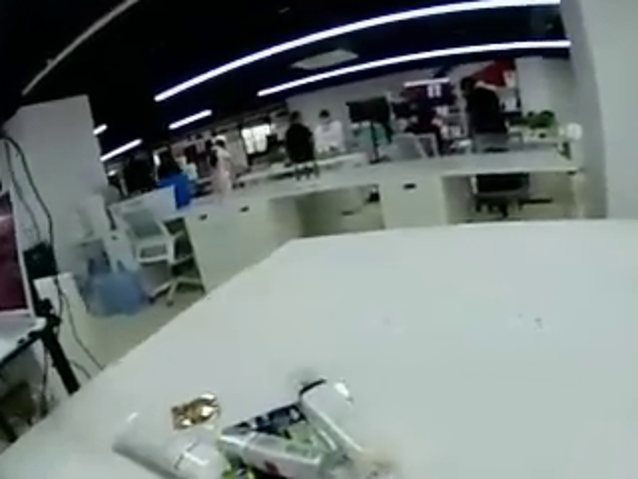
- How far does pixel [206, 132] lie from the point of view of this shot?
- 19.3 ft
- For pixel [561, 108] and pixel [8, 350], whose distance to the camera is larger?
- pixel [561, 108]
- Depth reading at pixel [166, 94]?
- 17.5 ft
- 1.9 ft: is pixel [449, 450] farther than that from the camera? (Y/N)
- N
- Guess how far pixel [56, 172] is from the lens.
- 13.5 ft
- Depth reading at pixel [270, 46]?
- 15.7 ft
